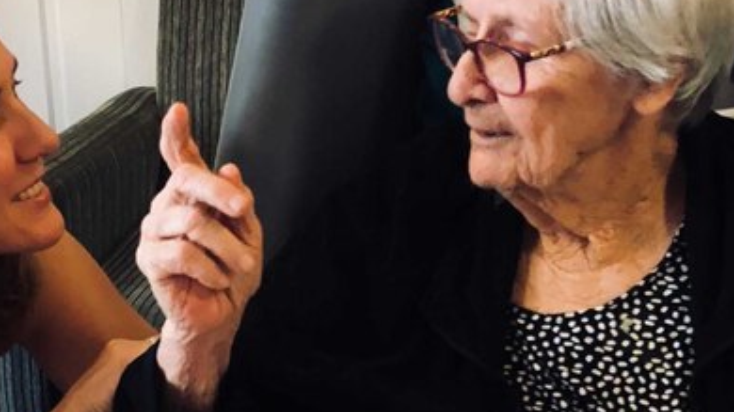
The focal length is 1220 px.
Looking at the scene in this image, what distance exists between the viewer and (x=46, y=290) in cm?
121

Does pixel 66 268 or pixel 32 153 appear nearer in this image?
pixel 32 153

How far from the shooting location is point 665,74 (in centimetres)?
105

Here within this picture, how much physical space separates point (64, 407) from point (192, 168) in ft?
0.98

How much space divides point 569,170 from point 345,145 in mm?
256

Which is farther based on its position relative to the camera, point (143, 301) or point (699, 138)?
point (143, 301)

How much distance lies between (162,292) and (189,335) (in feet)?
0.18

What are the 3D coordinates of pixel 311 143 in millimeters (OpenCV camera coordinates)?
(-55, -61, 1205)

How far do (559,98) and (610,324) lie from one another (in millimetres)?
204

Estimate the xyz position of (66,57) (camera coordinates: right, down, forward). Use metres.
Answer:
(-0.60, -0.30, 2.44)

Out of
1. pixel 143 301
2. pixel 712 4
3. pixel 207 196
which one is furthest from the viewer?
pixel 143 301

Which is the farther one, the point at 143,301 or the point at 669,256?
the point at 143,301

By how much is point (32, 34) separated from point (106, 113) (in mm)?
390

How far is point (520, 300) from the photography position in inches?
44.8

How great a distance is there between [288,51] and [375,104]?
12 centimetres

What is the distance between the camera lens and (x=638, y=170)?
1.12 metres

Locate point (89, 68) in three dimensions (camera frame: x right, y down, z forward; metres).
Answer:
(-0.56, -0.28, 2.45)

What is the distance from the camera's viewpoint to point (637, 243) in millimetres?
1127

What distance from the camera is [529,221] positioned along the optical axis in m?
1.14

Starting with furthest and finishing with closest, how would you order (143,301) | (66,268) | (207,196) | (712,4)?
(143,301), (66,268), (712,4), (207,196)

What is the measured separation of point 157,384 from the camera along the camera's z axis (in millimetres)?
1004

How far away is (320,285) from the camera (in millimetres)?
1110

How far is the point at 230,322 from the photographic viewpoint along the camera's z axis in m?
0.98
